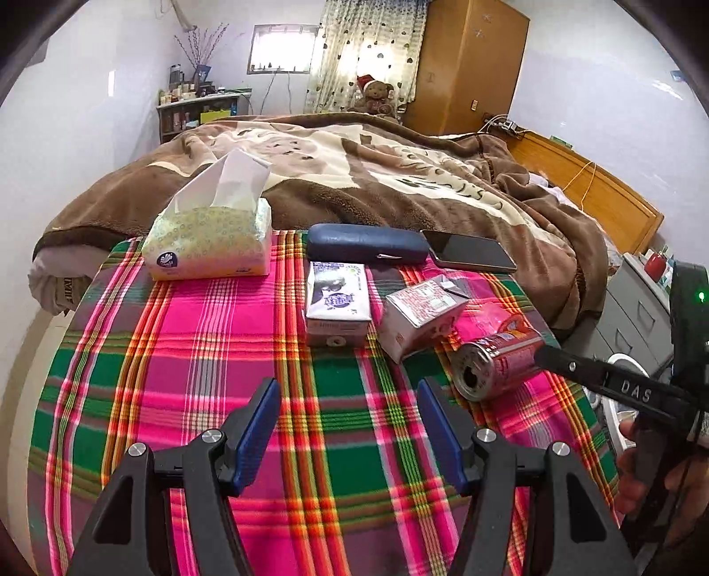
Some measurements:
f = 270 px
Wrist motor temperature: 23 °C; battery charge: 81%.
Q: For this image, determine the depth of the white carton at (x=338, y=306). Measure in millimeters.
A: 208
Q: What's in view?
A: Tissues, a dark blue case, a phone, two small cartons, a can, grippers, a bed, a cupboard and a teddy bear.
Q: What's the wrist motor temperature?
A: The wrist motor temperature is 23 °C.
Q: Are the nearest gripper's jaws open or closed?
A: The jaws are open, with a wide gap between them.
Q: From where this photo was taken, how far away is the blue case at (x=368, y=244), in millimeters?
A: 301
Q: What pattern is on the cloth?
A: The cloth has a colourful plaid pattern.
